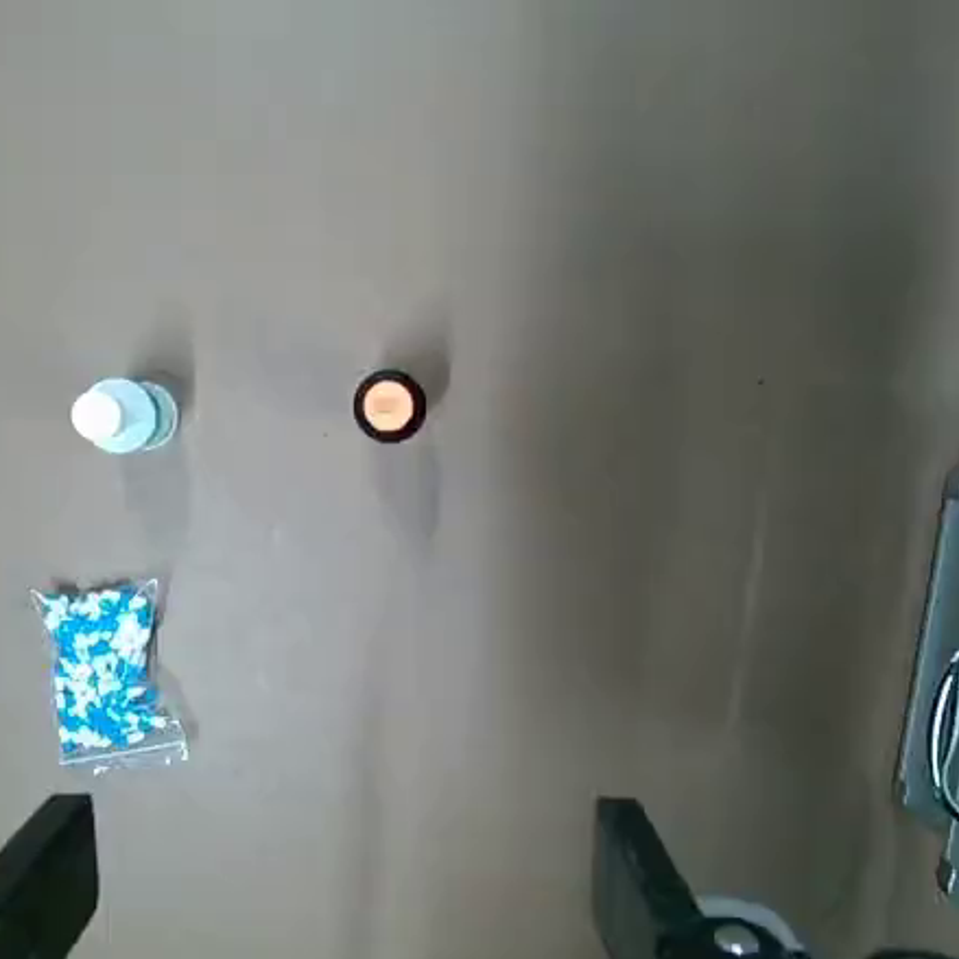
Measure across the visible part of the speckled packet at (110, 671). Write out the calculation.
True size ≈ 13.1 cm
Endpoints: (97, 591), (125, 763)
Apparent size = √((125 - 97)² + (763 - 591)²) = 174 px
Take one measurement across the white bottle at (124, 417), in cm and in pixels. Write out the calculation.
True size ≈ 4.5 cm
Endpoints: (124, 379), (124, 453)
Apparent size = 453 - 379 = 74 px
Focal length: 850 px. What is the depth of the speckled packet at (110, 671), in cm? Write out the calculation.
Depth = focal length × true size / apparent size = 850 × 13.1 / 174 = 64.0 cm
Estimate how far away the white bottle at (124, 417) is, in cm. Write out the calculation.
Depth = focal length × true size / apparent size = 850 × 4.5 / 74 = 51.7 cm
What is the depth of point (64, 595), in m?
0.605
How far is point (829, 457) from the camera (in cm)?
58.6
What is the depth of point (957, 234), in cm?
56.6
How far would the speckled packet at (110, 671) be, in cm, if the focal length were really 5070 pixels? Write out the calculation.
Depth = focal length × true size / apparent size = 5070 × 13.1 / 174 = 381.7 cm
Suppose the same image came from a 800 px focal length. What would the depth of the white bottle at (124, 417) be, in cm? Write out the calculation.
Depth = focal length × true size / apparent size = 800 × 4.5 / 74 = 48.6 cm
